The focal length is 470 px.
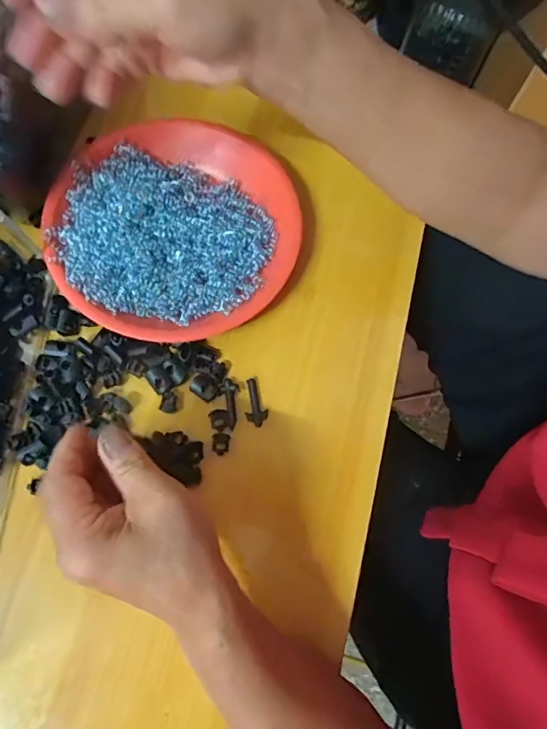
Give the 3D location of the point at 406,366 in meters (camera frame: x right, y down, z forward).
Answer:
(0.210, 0.003, 0.745)

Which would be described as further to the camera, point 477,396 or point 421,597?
point 477,396

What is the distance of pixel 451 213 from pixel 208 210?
0.19m

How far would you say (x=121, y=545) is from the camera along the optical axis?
0.22 metres

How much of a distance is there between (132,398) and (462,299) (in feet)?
0.99

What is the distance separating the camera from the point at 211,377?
0.35 meters

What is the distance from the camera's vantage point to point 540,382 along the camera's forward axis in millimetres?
421

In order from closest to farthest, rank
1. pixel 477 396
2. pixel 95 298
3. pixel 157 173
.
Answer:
pixel 95 298, pixel 157 173, pixel 477 396

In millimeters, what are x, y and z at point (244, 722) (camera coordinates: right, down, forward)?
(-15, 179, 236)

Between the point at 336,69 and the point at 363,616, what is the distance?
410 mm

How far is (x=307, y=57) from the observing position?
0.771 feet

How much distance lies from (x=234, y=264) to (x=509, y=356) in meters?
0.26

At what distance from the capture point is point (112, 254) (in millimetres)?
352

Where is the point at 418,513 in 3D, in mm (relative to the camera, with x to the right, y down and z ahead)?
(125, 129, 407)

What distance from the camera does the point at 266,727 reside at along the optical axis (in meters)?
0.23

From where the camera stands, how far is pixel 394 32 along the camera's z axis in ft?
3.65

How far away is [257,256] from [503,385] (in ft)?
0.85

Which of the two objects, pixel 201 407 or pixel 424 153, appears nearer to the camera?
pixel 424 153

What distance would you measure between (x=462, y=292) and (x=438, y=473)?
16.4 centimetres

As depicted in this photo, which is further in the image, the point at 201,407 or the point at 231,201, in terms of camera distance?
the point at 231,201

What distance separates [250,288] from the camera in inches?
14.25

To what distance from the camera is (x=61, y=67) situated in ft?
0.80

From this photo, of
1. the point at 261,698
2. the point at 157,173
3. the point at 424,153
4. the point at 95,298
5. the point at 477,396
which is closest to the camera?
the point at 261,698
